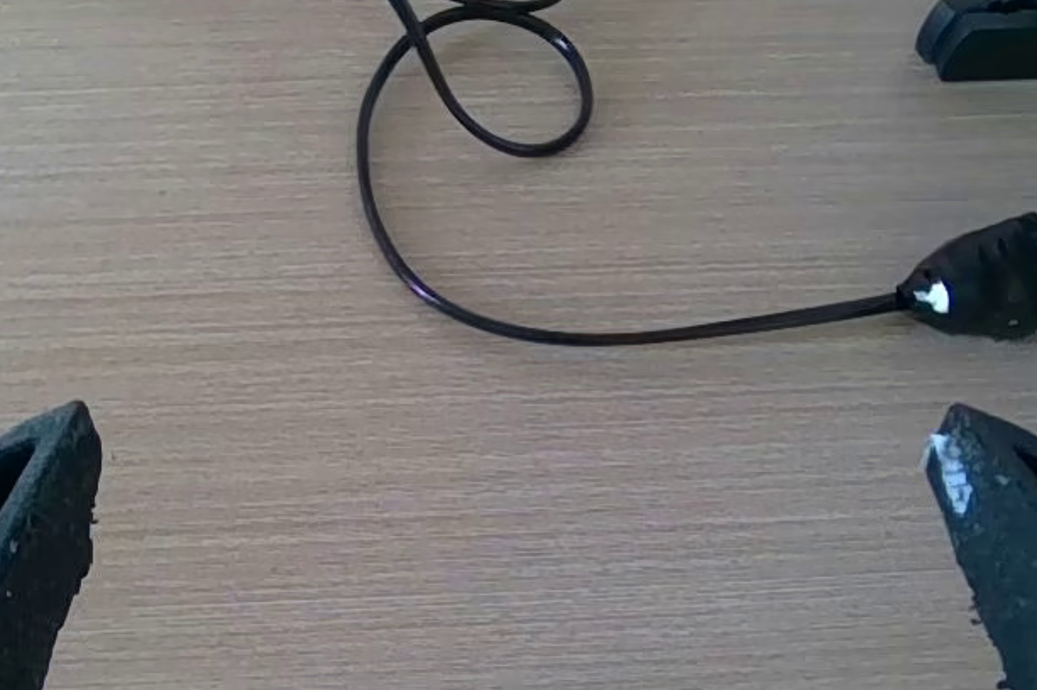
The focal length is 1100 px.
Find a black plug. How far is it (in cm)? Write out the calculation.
Location: (993, 288)
Opposite edges: (976, 230), (1022, 338)
Span in the image = √((1022 − 976)² + (338 − 230)²) = 117 px
Actual span ≈ 3.1 cm
Distance from the camera = focal length × actual span / span in the image = 1100 × 3.1 / 117 = 29.1 cm
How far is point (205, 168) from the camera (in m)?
0.311
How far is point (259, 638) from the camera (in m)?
0.256
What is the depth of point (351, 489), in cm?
27.1
